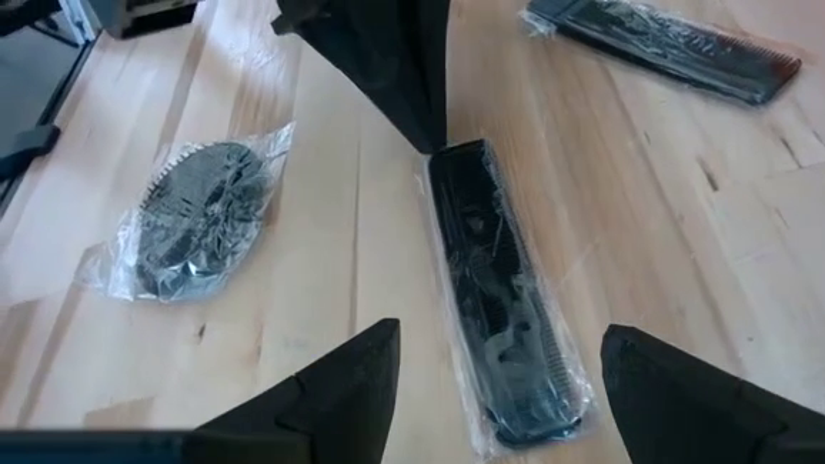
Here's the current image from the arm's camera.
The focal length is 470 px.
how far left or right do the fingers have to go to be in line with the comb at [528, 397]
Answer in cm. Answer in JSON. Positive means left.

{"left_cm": -1.2}

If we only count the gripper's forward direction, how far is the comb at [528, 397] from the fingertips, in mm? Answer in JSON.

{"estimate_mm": 23}

